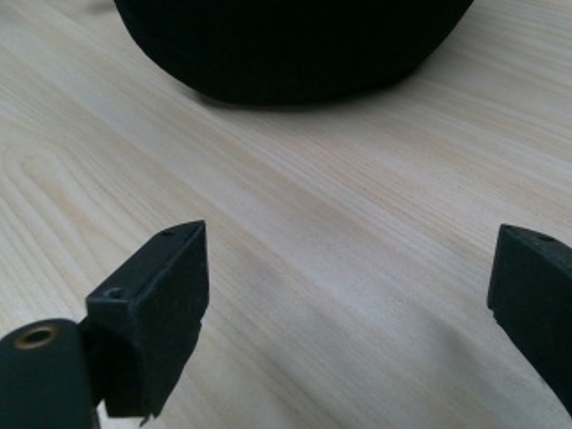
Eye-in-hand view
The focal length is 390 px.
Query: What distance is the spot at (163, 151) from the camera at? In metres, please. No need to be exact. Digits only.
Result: 0.17
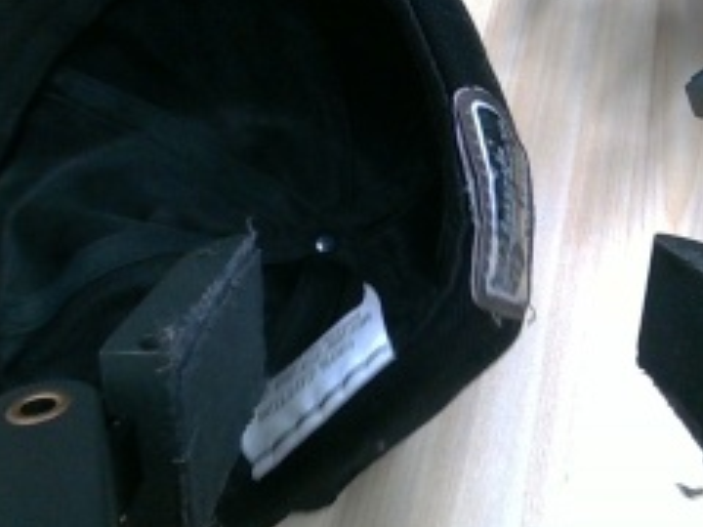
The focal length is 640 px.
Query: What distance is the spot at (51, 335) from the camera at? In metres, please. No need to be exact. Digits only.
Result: 0.21
